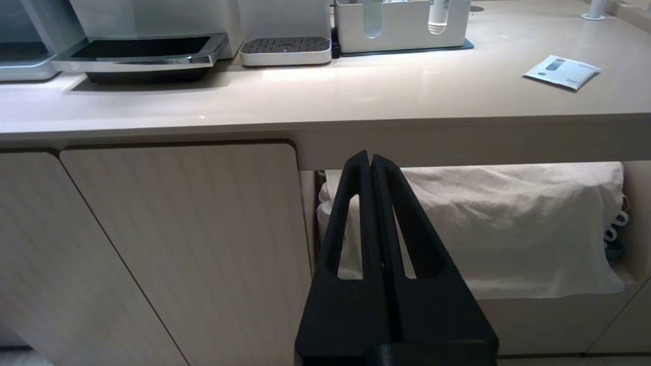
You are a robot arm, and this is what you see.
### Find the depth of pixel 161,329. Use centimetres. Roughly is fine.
The depth is 103 cm.

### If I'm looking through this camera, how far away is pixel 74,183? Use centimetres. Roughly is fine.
Around 69 cm.

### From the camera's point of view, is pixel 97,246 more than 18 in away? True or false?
True

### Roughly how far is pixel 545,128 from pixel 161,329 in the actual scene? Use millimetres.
It comes to 1029 mm.

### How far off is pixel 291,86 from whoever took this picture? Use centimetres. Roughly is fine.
It's roughly 71 cm from the lens.

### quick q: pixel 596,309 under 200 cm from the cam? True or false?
True

